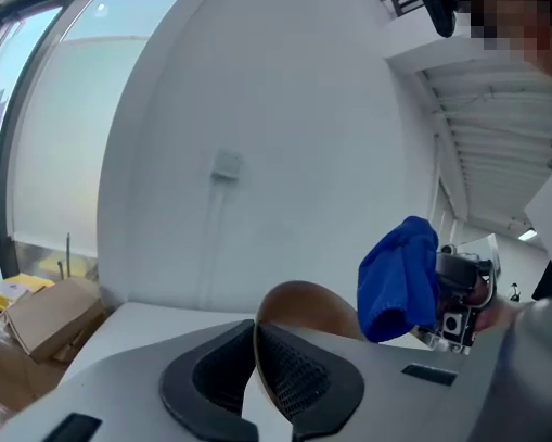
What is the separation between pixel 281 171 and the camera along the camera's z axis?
1.963 feet

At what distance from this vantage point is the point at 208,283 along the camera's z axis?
0.533m

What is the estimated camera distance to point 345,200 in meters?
0.775

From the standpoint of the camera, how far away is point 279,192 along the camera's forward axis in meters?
0.609

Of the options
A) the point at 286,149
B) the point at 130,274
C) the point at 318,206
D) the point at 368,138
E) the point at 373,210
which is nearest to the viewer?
the point at 130,274

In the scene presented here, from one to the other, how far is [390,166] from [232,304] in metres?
1.169

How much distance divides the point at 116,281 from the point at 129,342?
21.6cm

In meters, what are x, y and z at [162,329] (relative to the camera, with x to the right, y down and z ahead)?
(-0.326, 0.313, 0.343)

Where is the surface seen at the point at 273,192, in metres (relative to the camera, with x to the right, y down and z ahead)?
(-0.007, -0.103, 0.598)

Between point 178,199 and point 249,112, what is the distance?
0.374 m

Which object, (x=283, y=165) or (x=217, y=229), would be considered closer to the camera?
(x=217, y=229)

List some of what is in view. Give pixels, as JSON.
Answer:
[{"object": "bowl", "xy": [311, 305]}, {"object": "blue cloth", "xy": [397, 280]}]

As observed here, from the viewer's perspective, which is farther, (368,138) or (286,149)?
(368,138)

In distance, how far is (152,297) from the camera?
17.14 inches

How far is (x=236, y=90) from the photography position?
47.4 centimetres

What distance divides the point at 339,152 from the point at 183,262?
2.556 ft

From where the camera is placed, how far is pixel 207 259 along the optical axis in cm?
52.1

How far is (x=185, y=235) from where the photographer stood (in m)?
0.477
